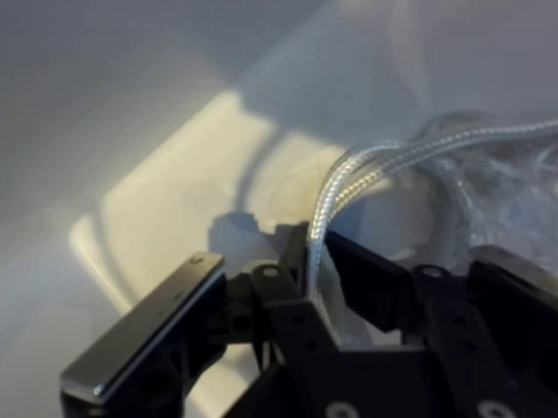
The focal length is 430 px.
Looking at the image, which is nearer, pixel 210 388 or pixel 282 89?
pixel 282 89

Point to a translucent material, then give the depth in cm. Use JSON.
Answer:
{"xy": [521, 192], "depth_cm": 15.8}

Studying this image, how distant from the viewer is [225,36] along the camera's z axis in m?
0.147

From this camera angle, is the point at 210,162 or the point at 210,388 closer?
the point at 210,162

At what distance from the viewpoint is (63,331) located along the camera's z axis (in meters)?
0.174

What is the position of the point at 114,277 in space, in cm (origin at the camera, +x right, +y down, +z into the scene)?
(-7.5, 3.1, 18.9)

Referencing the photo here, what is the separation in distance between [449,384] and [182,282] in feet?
0.234

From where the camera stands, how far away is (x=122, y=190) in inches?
7.03

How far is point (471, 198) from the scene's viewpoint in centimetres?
16.1

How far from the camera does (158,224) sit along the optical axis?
180mm

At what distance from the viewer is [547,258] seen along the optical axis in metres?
0.162

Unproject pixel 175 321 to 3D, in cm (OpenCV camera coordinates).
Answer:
(-2.5, 2.7, 10.2)

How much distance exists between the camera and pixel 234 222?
0.576 ft

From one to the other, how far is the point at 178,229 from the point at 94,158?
0.147ft

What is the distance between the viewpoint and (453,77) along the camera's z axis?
151 mm

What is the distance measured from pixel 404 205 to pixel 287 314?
3.32 inches

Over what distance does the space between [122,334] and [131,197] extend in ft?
0.307

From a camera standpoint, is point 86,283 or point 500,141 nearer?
point 500,141

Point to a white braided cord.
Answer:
[328,195]
